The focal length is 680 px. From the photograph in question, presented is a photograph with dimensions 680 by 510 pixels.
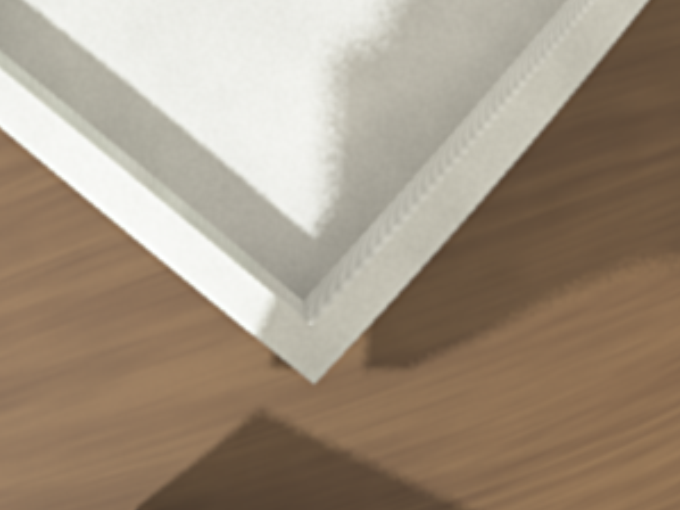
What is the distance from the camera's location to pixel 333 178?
0.131m

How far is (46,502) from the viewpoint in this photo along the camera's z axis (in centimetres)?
13.9

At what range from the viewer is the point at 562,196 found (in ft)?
0.465

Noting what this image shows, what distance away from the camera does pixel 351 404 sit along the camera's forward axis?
14.4 cm

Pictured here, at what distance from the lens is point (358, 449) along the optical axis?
147mm

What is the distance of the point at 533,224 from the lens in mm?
142

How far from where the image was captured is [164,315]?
13.5 centimetres

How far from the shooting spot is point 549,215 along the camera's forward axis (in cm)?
14.2
